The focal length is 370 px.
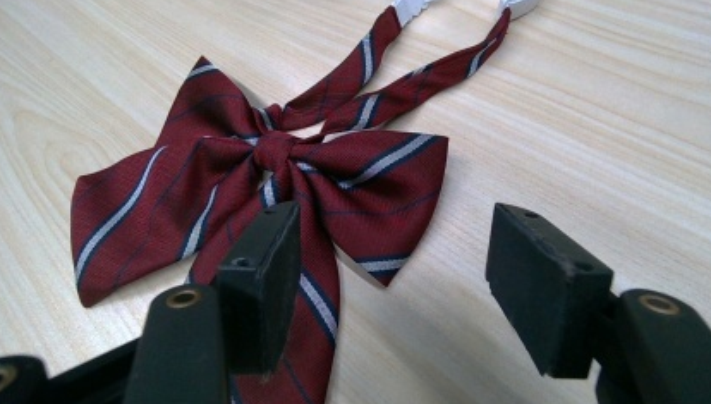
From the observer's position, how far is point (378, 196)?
0.456ft

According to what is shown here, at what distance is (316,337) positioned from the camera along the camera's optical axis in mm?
123

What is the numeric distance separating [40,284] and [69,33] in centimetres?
16.4

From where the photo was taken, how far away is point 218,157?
0.15 m

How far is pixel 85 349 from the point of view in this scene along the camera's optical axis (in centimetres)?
13.7

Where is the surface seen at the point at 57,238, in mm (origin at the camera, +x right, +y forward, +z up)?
(-129, 161, -16)

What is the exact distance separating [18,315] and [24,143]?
9.4 centimetres

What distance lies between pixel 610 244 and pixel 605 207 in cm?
1.4

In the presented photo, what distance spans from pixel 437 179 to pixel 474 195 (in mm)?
19

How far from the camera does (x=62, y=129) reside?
19.1 centimetres

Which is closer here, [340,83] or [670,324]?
[670,324]

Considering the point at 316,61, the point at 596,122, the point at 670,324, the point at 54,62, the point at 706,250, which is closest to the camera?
the point at 670,324

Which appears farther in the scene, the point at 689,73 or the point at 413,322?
the point at 689,73

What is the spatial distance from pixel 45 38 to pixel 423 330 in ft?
0.91

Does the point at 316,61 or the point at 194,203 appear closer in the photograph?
the point at 194,203

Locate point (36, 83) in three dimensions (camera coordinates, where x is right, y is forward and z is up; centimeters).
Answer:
(-18.0, 21.1, 6.7)

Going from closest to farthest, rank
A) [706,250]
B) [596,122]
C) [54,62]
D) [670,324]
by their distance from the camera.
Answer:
[670,324] < [706,250] < [596,122] < [54,62]

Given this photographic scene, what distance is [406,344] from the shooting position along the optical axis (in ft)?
0.40

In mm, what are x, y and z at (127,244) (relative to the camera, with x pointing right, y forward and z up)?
(-89, 146, -17)

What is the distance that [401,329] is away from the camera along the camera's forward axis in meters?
0.12

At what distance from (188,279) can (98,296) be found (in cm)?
3.6

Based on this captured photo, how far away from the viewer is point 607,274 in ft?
0.22

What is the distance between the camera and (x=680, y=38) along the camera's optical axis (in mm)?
159
